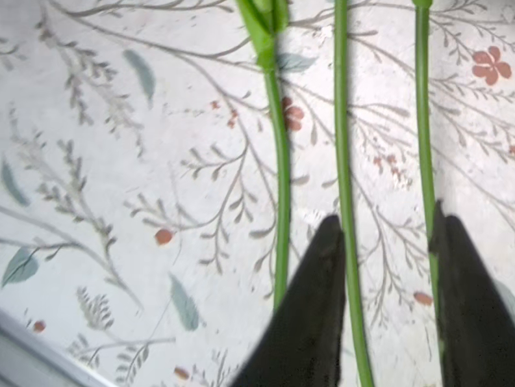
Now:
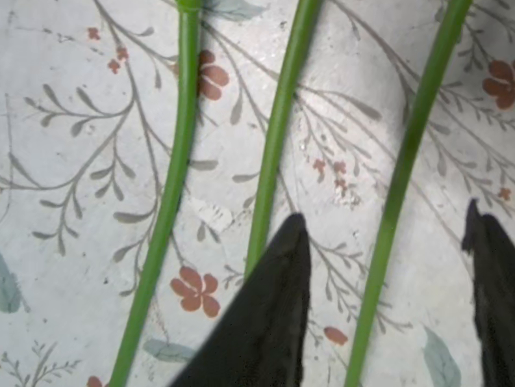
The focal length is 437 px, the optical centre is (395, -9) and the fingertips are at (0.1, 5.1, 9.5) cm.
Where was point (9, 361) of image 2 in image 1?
[198, 372]
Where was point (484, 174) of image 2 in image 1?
[494, 138]
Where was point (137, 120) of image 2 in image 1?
[251, 158]
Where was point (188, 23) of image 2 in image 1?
[270, 80]
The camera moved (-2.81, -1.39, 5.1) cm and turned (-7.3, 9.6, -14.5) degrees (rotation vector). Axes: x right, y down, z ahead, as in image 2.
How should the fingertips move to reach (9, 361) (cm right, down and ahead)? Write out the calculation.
Match in image 1: (198, 372)
Lens distortion: small
Without the rotation = (198, 372) rotated by (7.3, -9.6, 14.5) degrees = (39, 249)
Shift in y = 249 - 361 = -112 px
Pixels from centre = 249 - (-9) = 258 px
Depth = (focal length * move down - pixels from centre * move ahead) / shift = (437 * (-1.39) - 258 * 5.1) / (-112) = (-607.43 - 1315.8) / (-112) = -1923.23 / (-112) = 17.2 cm
Right of the camera: about -15.2 cm
Down from the camera: about 13.6 cm
From the fingertips = (right, down, depth) - fingertips = (-15.2, 13.6, 17.2) - (0.1, 5.1, 9.5) = (-15.3, 8.5, 7.7) cm
Between the fingers? no
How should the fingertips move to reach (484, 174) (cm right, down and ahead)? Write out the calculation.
Match in image 1: (494, 138)
Lens distortion: small
Without the rotation = (494, 138) rotated by (7.3, -9.6, 14.5) degrees = (387, 87)
Shift in x = 387 - 484 = -97 px
Pixels from centre = 387 - 395 = -8 px
Depth = (focal length * move right - pixels from centre * move ahead) / shift = (437 * (-2.81) - (-8) * 5.1) / (-97) = (-1227.97 - (-40.8)) / (-97) = -1187.17 / (-97) = 12.2 cm
Right of the camera: about 2.5 cm
Down from the camera: about 4.8 cm
From the fingertips = (right, down, depth) - fingertips = (2.5, 4.8, 12.2) - (0.1, 5.1, 9.5) = (2.4, -0.3, 2.7) cm
Between the fingers? no
